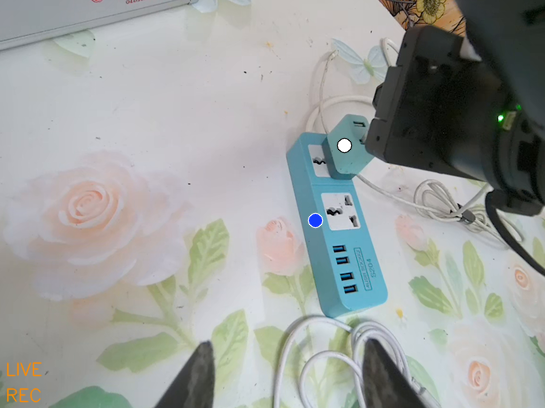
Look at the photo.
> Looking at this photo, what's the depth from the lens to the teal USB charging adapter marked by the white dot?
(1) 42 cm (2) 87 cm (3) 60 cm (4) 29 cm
4
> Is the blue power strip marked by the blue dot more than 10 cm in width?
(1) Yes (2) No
2
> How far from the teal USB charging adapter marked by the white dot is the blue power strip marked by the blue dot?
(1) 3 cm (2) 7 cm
2
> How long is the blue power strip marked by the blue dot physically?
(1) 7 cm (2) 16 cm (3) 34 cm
2
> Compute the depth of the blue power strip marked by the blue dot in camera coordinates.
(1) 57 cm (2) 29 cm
2
